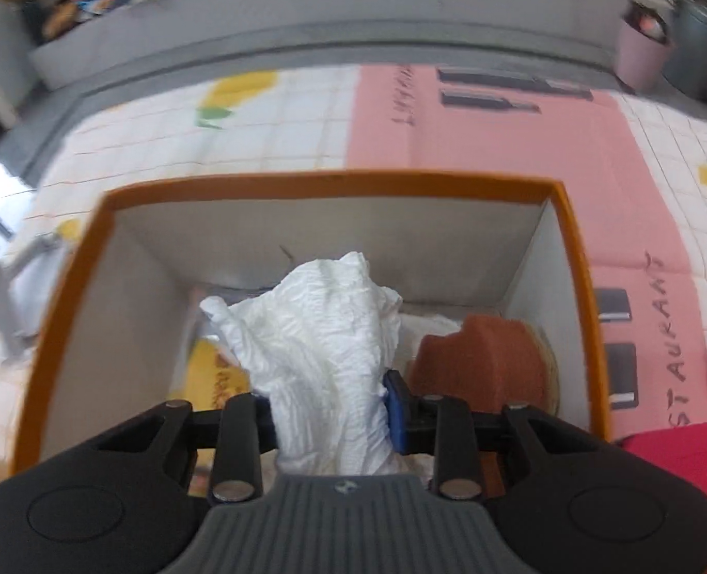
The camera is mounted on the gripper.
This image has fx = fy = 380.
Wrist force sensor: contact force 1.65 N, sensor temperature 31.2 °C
I'd like to know the distance between the surface at (x=52, y=178) and the crumpled white paper towel located at (x=324, y=347). (Unit: inches)
Answer: About 14.5in.
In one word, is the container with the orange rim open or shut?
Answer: Open
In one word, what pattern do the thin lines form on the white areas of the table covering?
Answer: Grid
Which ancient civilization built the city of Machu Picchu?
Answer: The Inca
Can you tell if the surface at (x=148, y=243) is closer to the camera than the surface at (x=52, y=178)? Return a boolean.
Answer: True
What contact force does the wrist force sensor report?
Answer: The wrist force sensor reports a contact force of 1.65 N.
Where along the depth axis is the crumpled white paper towel located at (x=324, y=347), counting from the camera? (Unit: inches)
Answer: About 5.1in.
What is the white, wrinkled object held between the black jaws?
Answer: A crumpled paper towel
